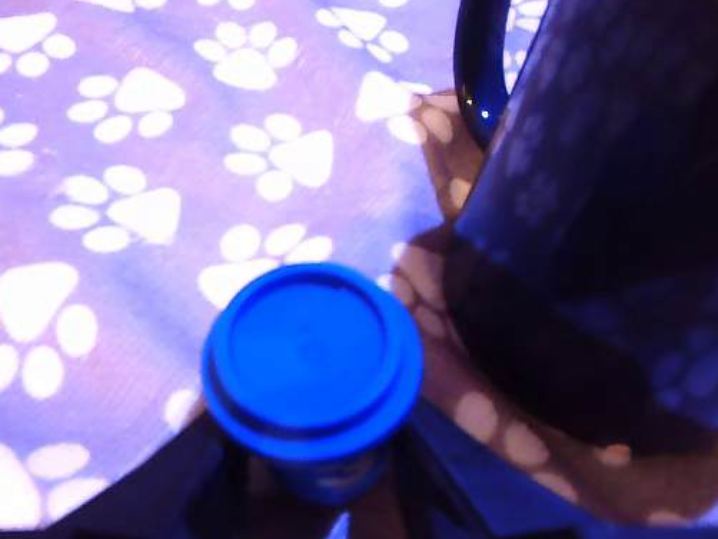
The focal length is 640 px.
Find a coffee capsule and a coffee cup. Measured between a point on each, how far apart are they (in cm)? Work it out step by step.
Coffee capsule: at (312, 359), depth ≈ 9.6 cm
Coffee cup: at (630, 198), depth ≈ 9.8 cm
Difference across the image ≈ 5.4 cm
Depth difference = 9.8 − 9.6 = 0.2 cm
Total distance = √(difference across the image² + depth difference²) = √(5.4² + 0.2²) = 5.4 cm
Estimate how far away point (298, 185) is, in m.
0.177
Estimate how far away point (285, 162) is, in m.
0.182
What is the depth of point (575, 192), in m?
0.107
